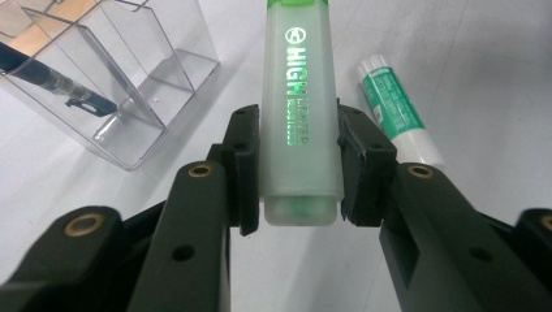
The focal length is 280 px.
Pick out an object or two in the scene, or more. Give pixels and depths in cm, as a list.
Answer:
- highlighter [300, 116]: 8.1 cm

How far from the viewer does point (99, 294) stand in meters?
0.050

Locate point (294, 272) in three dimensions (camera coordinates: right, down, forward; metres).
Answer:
(0.012, 0.068, 0.163)

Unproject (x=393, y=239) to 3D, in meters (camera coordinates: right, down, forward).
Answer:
(0.031, 0.022, 0.073)

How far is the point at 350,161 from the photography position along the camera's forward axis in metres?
0.080

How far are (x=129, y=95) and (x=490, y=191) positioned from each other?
0.237 m

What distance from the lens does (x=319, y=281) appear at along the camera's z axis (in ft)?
0.521

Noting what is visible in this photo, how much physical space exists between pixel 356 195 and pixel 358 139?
0.016 meters

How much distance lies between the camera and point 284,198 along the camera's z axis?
7.4 centimetres

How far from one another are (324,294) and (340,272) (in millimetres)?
15

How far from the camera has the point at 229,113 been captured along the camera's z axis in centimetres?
22.8

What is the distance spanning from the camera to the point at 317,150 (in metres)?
0.078

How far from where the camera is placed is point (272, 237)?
175 millimetres

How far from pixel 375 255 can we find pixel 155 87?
0.602 feet

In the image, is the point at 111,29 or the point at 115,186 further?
the point at 115,186

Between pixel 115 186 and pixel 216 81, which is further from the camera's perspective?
pixel 216 81

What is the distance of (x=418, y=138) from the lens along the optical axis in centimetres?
16.8

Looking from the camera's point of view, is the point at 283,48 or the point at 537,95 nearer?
the point at 283,48
